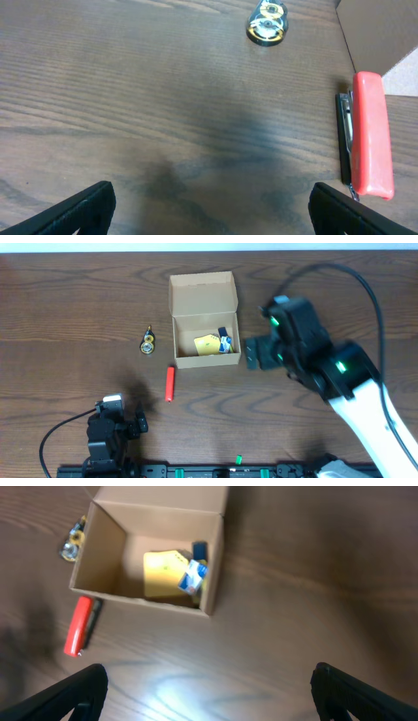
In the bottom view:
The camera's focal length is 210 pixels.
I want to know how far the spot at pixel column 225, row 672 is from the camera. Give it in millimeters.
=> Relative to the camera, the spot at pixel column 225, row 672 sits at a depth of 348 millimeters.
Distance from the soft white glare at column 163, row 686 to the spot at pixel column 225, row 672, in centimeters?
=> The soft white glare at column 163, row 686 lies at a distance from the spot at pixel column 225, row 672 of about 10.8 centimeters.
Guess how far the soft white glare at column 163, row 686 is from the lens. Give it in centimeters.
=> The camera sees the soft white glare at column 163, row 686 at a depth of 35.5 centimeters.
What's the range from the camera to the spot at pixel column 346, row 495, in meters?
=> The range from the camera to the spot at pixel column 346, row 495 is 0.372 meters.
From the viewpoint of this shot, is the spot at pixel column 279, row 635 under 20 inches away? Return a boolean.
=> true
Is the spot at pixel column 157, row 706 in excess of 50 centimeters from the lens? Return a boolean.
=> false
